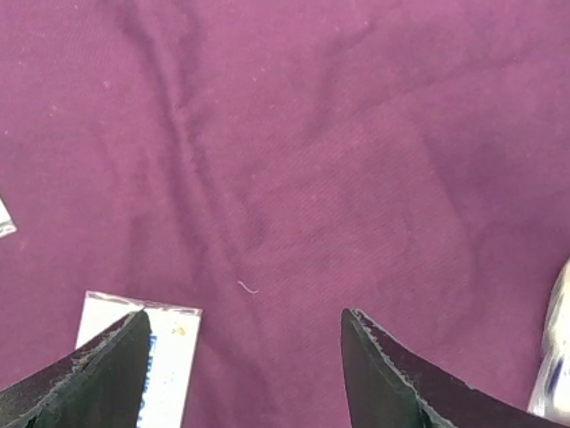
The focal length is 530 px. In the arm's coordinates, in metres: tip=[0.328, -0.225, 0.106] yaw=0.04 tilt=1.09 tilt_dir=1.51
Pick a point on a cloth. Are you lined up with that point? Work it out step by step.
Cloth: at (379, 109)
Spot straight below the gripper: (213, 333)
Error right in the picture ≈ 0.084 m
Error up in the picture ≈ 0.117 m
Picture right, in the arm's axes = (cos(yaw), sin(yaw)) = (cos(0.04), sin(0.04)) = (0.999, 0.040)
Picture up, in the arm's axes = (-sin(yaw), cos(yaw)) = (-0.040, 0.999)
Move = error right * picture right + error up * picture up = 0.084 * (0.999, 0.040) + 0.117 * (-0.040, 0.999) = (0.079, 0.120) m
Target = tip + move = (0.328, -0.225) + (0.079, 0.120) = (0.407, -0.105) m
Length of the move = sqrt(0.079^2 + 0.120^2) = 0.144 m
Lined up (within 0.02 m)? 0.144 >= 0.02, so no
